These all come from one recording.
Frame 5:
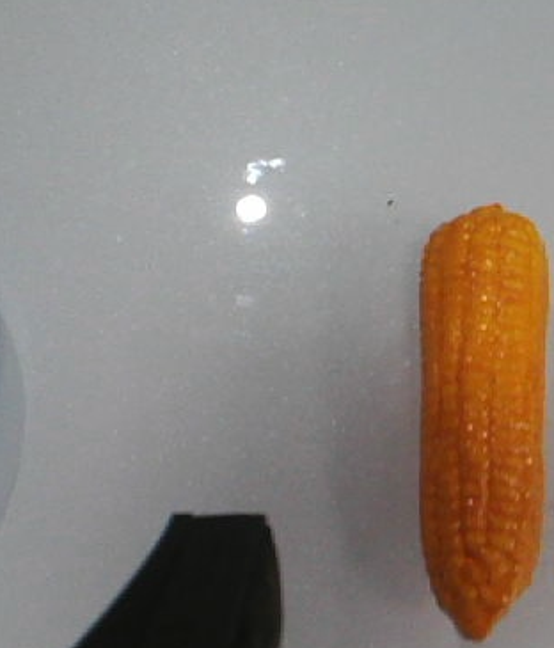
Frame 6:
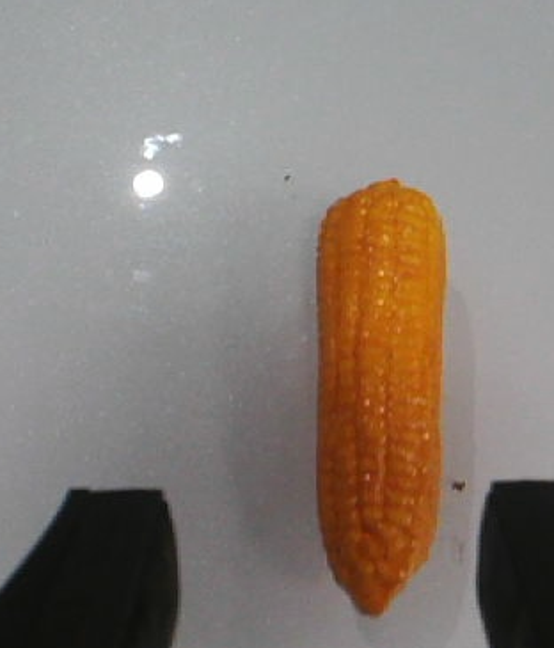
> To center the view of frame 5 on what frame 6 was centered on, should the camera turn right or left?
Right.
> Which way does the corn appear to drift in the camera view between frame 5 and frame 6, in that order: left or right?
Left.
